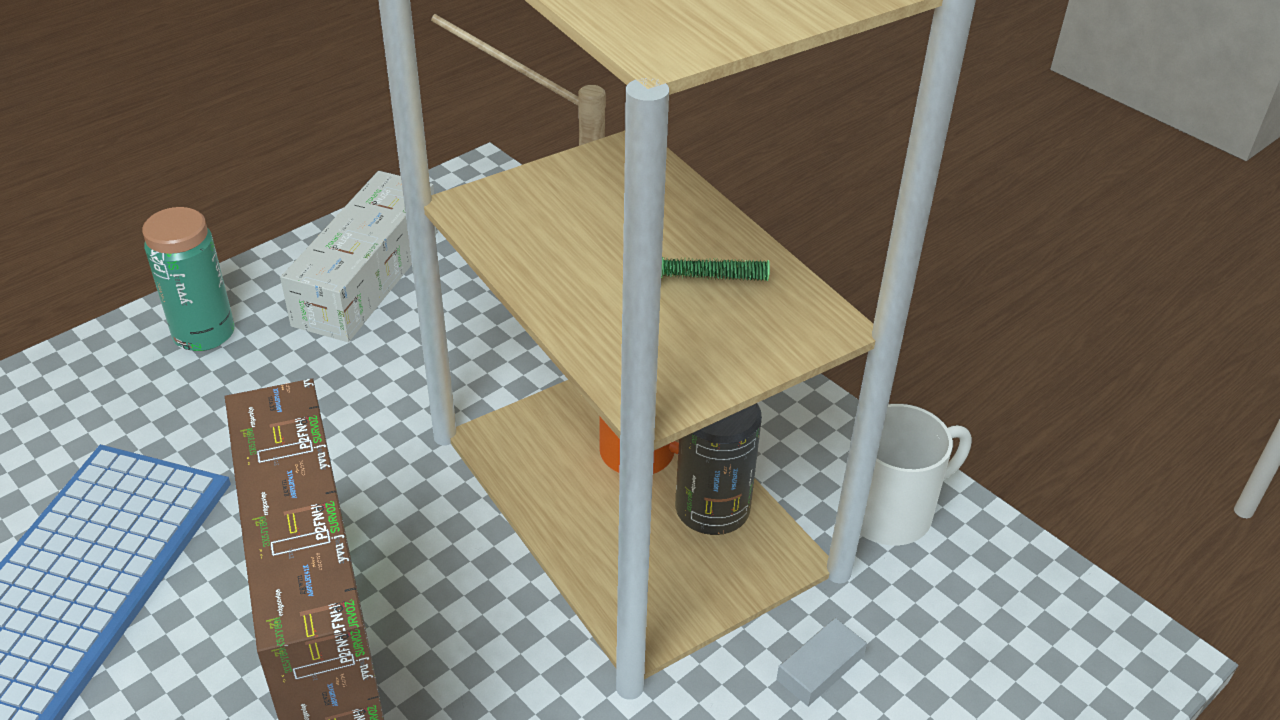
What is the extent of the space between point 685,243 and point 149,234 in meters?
0.529

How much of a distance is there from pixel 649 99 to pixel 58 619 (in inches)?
27.13

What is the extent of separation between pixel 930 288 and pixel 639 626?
1.559 metres

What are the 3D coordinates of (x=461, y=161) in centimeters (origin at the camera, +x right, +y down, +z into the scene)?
(-21.2, -23.6, 152.0)

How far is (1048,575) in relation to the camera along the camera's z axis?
1085 mm

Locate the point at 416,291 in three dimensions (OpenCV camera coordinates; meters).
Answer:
(-0.186, -0.057, 1.061)

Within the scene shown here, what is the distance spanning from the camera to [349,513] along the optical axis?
3.669 feet

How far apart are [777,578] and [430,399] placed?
1.133ft

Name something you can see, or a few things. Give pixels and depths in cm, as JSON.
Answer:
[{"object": "box", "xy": [351, 262], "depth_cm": 127.0}, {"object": "block", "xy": [821, 661], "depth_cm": 99.2}]

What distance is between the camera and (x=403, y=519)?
43.89 inches

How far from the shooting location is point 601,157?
1.055m

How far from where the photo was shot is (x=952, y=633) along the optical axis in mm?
1040

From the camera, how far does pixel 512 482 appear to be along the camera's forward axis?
113.9 cm

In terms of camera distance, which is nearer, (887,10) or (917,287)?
(887,10)

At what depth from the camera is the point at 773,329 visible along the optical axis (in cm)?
90.2

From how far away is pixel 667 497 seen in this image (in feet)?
3.708

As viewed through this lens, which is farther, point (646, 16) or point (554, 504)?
point (554, 504)

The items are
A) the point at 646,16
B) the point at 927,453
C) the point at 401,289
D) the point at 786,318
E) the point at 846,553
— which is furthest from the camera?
the point at 401,289
